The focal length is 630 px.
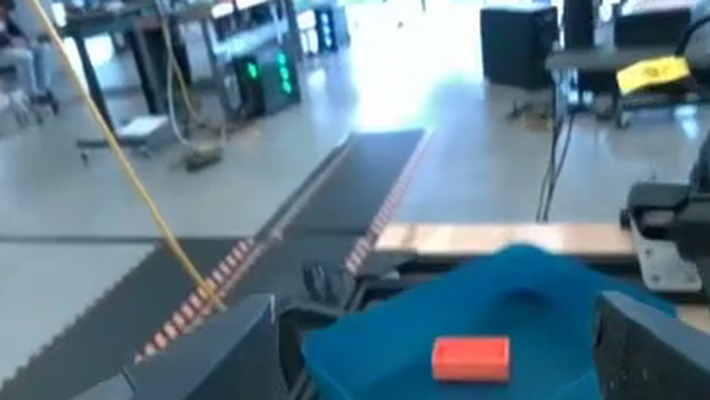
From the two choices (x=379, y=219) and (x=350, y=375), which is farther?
(x=379, y=219)

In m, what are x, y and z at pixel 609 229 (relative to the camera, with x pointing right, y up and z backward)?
(0.301, -0.035, -0.736)

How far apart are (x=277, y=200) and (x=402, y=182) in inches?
25.61

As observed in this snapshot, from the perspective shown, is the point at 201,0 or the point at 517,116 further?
the point at 201,0

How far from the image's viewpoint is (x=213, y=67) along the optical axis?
4764 millimetres

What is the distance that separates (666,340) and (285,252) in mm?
2654

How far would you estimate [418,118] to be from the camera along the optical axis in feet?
13.844

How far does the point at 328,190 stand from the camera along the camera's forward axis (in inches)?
129.74

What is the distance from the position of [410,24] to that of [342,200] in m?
2.738

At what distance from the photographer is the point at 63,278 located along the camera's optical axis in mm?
2822

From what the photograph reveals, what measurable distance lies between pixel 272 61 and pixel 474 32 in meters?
1.738

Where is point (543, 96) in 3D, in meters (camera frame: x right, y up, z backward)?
(1.242, 0.680, -4.155)

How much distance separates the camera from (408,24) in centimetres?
539.2

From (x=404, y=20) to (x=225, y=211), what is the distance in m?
2.884

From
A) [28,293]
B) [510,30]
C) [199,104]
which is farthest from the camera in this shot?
[199,104]

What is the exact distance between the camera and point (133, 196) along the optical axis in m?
3.658

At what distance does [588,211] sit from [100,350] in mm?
1945

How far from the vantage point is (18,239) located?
331.7 cm

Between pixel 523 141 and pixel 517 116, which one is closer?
pixel 523 141

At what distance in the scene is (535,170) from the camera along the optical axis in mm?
3093

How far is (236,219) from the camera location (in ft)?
10.269

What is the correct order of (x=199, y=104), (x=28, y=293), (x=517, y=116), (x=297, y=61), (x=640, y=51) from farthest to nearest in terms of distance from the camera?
1. (x=297, y=61)
2. (x=199, y=104)
3. (x=517, y=116)
4. (x=28, y=293)
5. (x=640, y=51)

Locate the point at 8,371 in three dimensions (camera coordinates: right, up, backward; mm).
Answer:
(-1201, -597, -2194)
